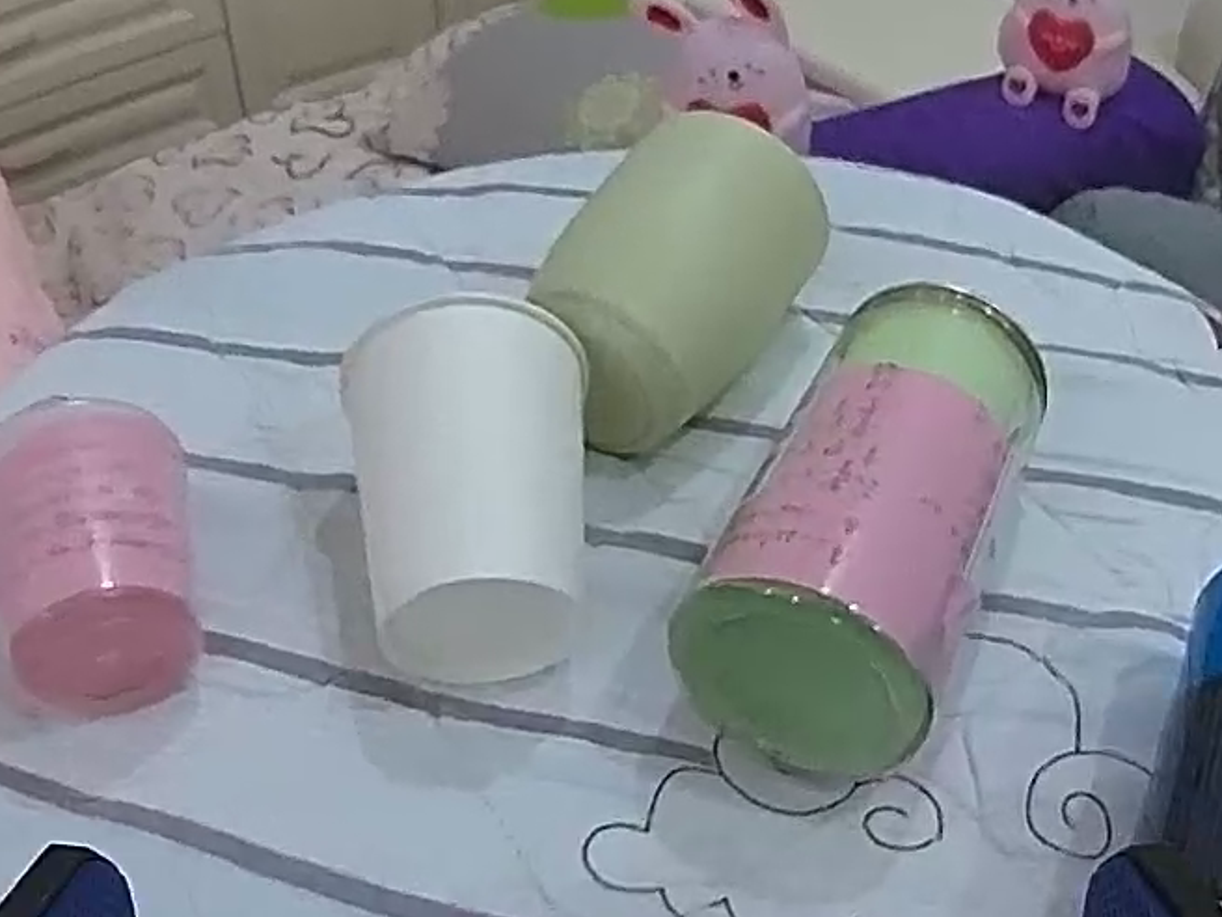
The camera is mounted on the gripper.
Suppose a light puff of air blows the pale green cup at pixel (x=703, y=235) slightly toward the camera's left. Do the pale green cup at pixel (x=703, y=235) and the white cup at pixel (x=464, y=396) end up closer together or further apart? -> closer together
Excluding the object nearer the right edge of the view, which one remains, the pale green cup at pixel (x=703, y=235) or the white cup at pixel (x=464, y=396)? -> the white cup
